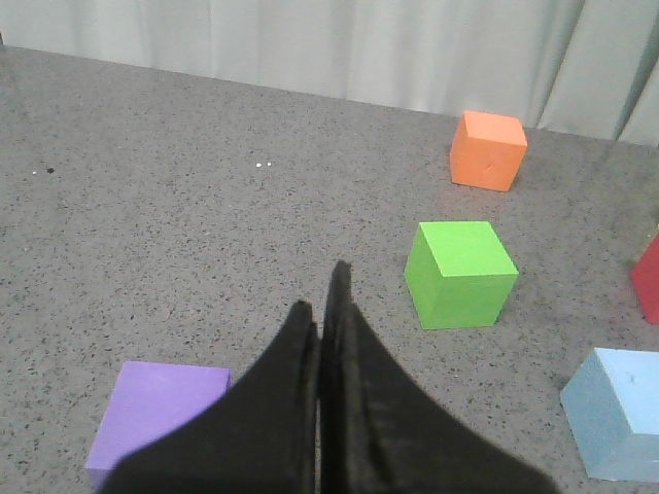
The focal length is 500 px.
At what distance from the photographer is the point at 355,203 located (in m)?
0.518

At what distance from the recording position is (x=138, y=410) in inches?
10.47

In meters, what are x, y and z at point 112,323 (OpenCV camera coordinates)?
(-0.161, 0.074, 0.376)

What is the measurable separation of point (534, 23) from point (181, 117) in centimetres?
43.5

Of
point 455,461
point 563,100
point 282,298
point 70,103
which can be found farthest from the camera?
point 563,100

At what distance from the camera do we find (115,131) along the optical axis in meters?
0.570

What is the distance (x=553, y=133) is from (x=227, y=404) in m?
0.697

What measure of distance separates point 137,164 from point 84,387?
26.0cm

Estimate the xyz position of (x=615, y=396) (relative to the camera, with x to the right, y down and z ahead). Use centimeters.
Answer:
(17.3, 10.5, 31.0)

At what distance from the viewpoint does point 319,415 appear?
4.86 inches

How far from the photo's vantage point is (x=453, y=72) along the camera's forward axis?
65.2 centimetres

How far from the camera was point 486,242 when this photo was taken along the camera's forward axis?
39.7 cm

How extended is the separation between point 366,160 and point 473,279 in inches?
9.77

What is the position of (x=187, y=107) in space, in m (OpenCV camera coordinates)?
(-0.176, -0.144, 0.626)

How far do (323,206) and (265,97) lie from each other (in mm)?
233

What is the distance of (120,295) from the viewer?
396 mm

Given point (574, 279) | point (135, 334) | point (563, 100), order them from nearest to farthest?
point (135, 334), point (574, 279), point (563, 100)

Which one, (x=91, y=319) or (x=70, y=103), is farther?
(x=70, y=103)

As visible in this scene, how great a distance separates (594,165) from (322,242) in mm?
381

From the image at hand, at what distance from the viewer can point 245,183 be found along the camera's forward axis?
1.716ft

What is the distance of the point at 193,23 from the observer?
25.66 inches

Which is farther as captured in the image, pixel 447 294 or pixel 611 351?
pixel 447 294

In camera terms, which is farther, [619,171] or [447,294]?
[619,171]
